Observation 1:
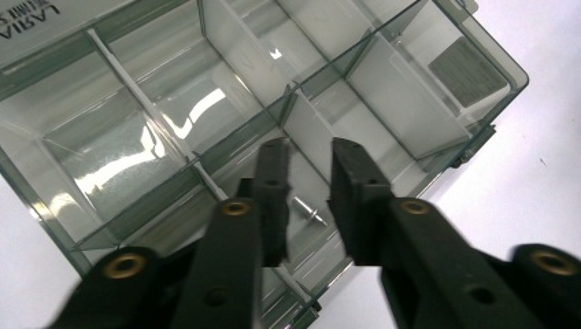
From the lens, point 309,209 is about 15.0 cm away.
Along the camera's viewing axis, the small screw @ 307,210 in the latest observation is 14.9 cm out.
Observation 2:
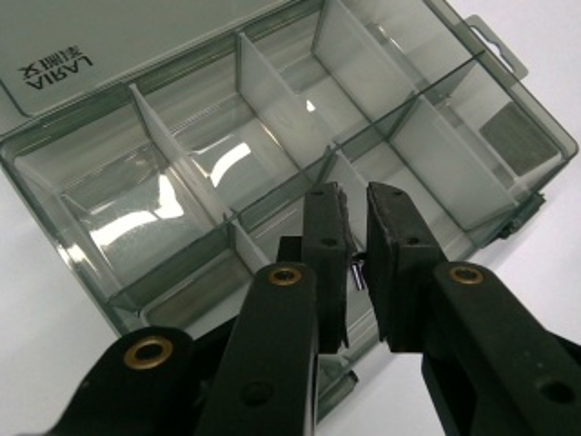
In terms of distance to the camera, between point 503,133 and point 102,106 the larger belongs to point 503,133.
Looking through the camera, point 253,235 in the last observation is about 17.9 cm away.
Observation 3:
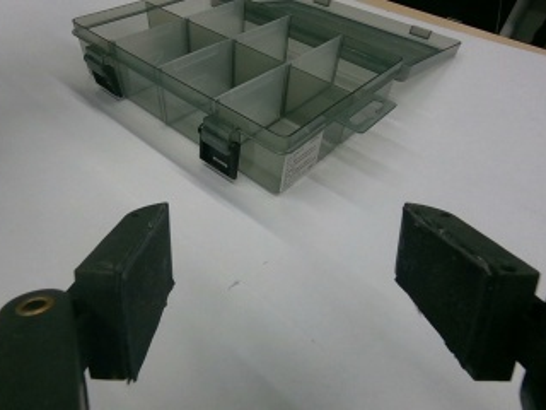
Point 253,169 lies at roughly 20.6 cm from the camera.
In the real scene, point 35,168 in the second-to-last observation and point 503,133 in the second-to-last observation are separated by 22.0 cm, point to point.
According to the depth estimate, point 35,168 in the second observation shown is 17.8 cm from the camera.
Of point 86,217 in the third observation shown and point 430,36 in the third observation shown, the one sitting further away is point 430,36 in the third observation shown.
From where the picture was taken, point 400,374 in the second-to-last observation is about 16.9 cm away.
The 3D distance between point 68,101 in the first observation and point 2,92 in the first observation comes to 3.3 cm.
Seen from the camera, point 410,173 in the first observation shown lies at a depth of 16.5 cm.
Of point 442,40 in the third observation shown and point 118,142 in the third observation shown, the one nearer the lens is point 118,142 in the third observation shown.
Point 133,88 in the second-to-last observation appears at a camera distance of 15.0 cm.
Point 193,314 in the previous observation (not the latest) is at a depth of 16.7 cm.
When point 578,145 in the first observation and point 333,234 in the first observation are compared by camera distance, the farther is point 578,145 in the first observation.
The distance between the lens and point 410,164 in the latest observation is 23.8 cm.
